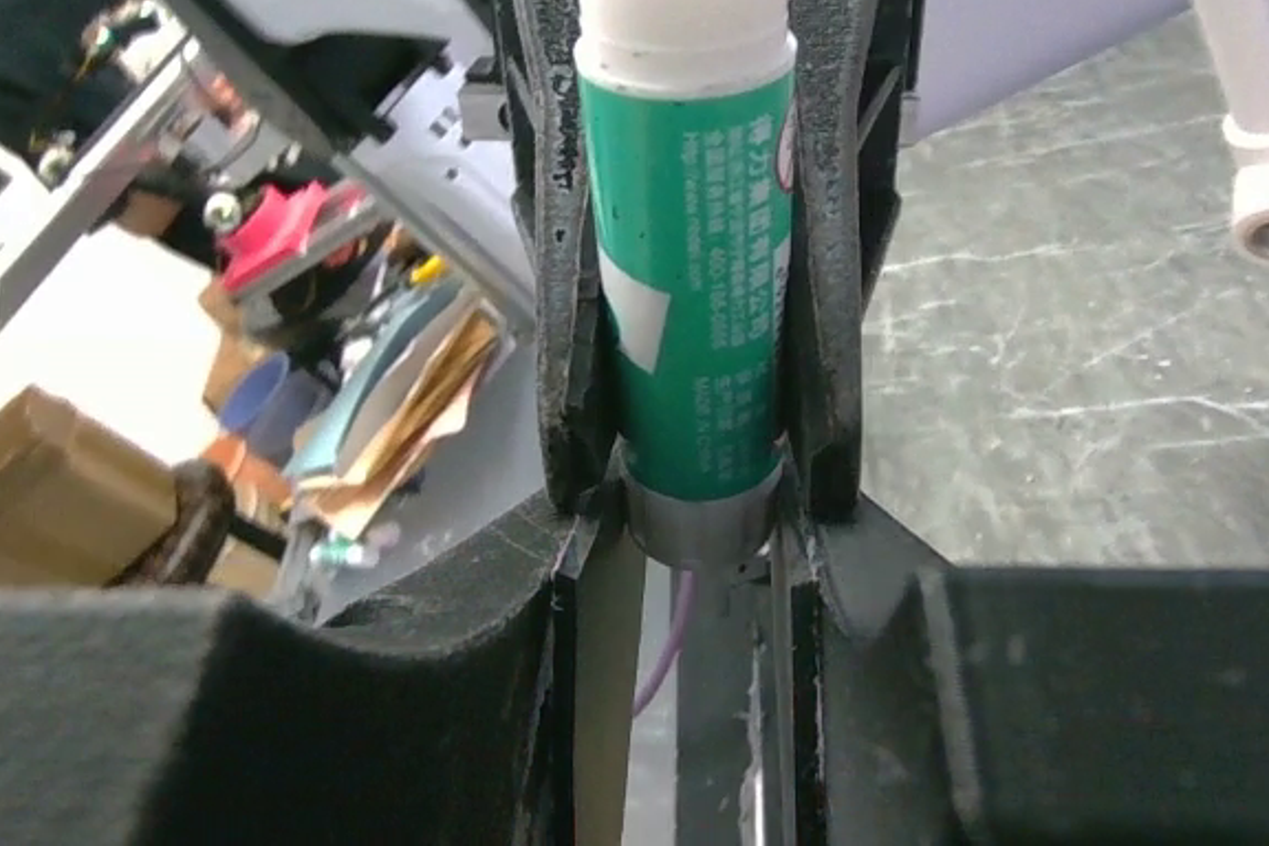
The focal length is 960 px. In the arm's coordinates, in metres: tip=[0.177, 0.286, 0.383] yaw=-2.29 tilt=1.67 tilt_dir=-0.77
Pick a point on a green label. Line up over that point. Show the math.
Green label: pixel (686, 157)
Where the gripper would land: below the picture
Offset right in the picture ≈ 0.035 m
Offset up in the picture ≈ -0.028 m, after correcting for the viewing angle (in raw pixels, the point is above the landing spot)
Picture right, in the arm's axes = (cos(yaw), sin(yaw)) = (cos(-2.29), sin(-2.29)) = (-0.659, -0.752)
Picture up, in the arm's axes = (-sin(yaw), cos(yaw)) = (0.752, -0.659)
Move = offset right × picture right + offset up × picture up = 0.035 × (-0.659, -0.752) + (-0.028) × (0.752, -0.659) = (-0.044, -0.008) m
New position = tip + move = (0.177, 0.286) + (-0.044, -0.008) = (0.133, 0.278) m
Distance to move = √((-0.044)² + (-0.008)²) = 0.045 m
Lined up to begin with (within 0.02 m)? 0.045 ≥ 0.02, so no
